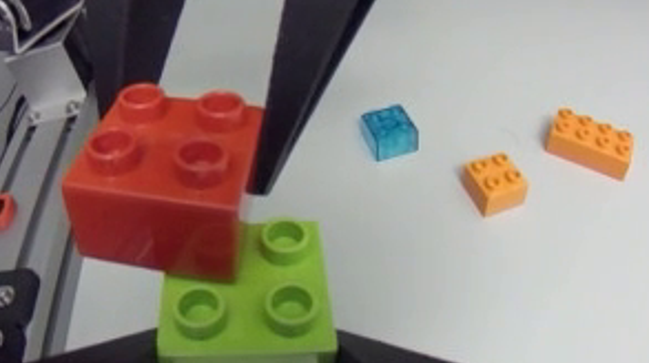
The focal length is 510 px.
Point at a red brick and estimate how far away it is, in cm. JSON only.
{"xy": [165, 182], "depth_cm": 8.8}
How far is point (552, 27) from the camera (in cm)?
41.5
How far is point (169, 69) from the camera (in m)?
0.477
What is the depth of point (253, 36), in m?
0.489
